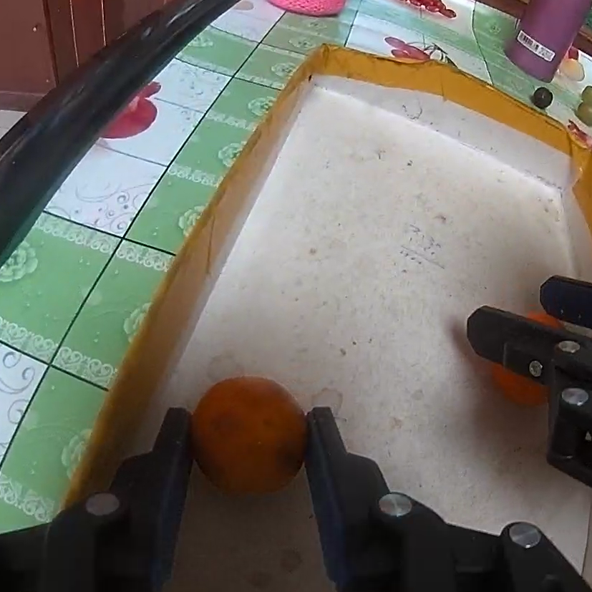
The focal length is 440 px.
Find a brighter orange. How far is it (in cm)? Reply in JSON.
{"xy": [250, 429], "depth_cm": 10.3}
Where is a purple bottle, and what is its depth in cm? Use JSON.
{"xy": [532, 51], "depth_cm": 33.0}
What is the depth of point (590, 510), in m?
0.125
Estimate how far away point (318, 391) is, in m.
0.145
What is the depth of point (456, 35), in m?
0.361
